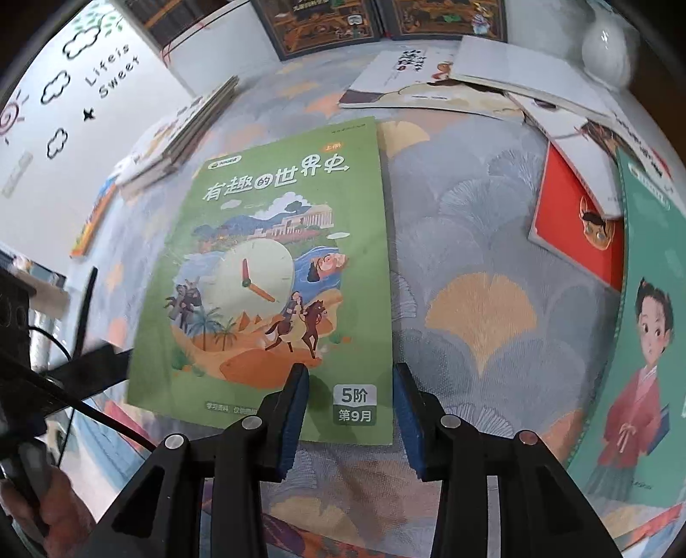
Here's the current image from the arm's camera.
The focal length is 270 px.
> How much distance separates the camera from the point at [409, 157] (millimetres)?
171 millimetres
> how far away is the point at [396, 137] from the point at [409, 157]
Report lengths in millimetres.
28 millimetres
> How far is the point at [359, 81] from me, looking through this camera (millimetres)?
235 millimetres
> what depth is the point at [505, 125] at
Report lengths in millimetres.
159 millimetres
